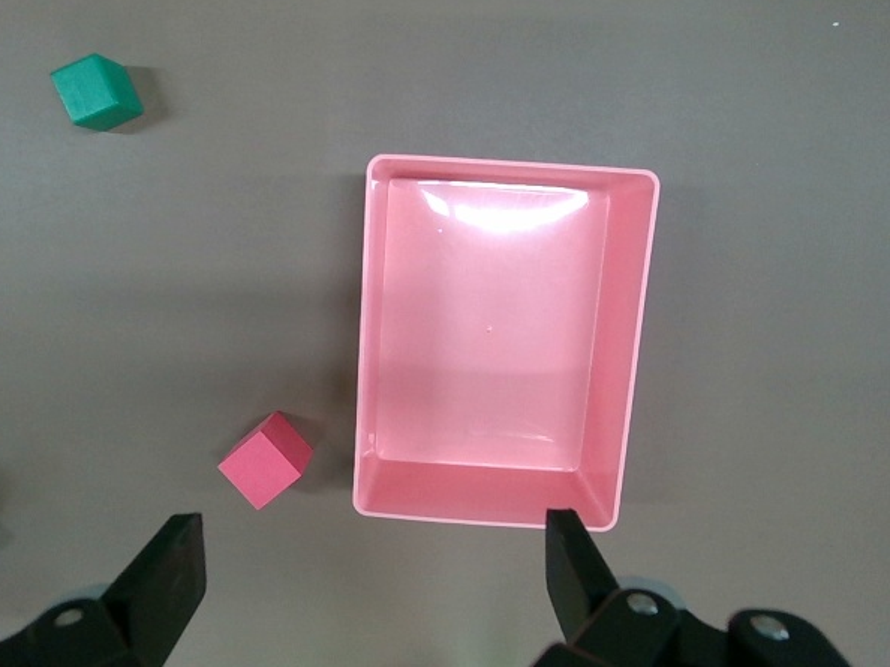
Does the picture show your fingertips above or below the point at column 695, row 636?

above

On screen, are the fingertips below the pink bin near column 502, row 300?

yes

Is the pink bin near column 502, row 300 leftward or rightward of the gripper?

right

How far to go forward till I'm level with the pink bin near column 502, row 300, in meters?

approximately 0.428m

